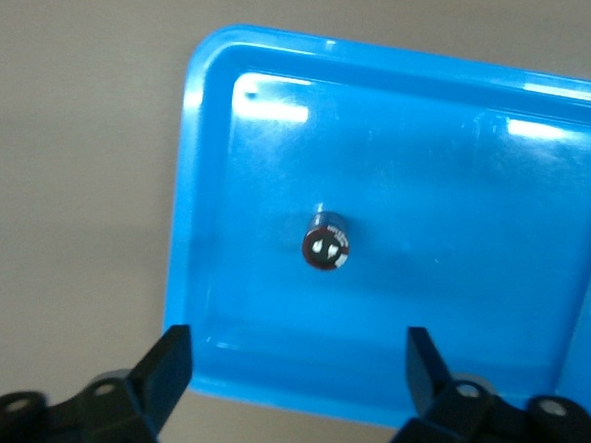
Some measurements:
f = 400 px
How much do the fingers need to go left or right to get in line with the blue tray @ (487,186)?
13.0 centimetres right, roughly.

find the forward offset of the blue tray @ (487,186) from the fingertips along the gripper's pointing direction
That'd be 13.2 centimetres.

